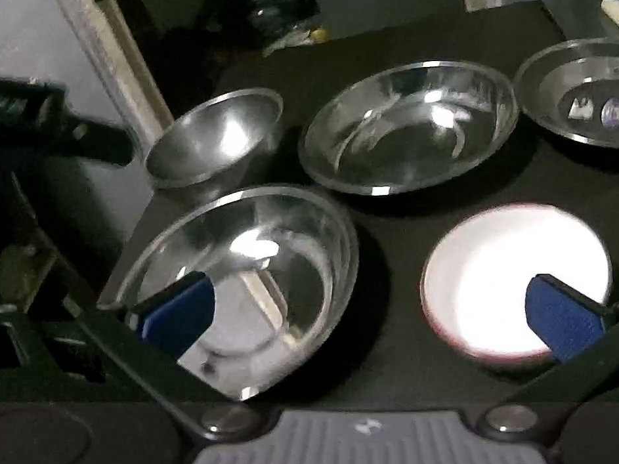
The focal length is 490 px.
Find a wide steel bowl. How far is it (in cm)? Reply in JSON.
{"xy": [408, 128], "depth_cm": 39.8}
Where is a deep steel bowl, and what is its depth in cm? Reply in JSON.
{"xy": [246, 275], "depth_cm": 29.8}
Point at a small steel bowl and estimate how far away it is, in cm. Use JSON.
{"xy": [216, 138], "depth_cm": 41.9}
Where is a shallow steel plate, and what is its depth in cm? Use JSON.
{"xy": [617, 102], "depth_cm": 34.5}
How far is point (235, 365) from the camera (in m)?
0.241
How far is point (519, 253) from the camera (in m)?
0.229
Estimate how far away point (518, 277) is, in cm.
21.9
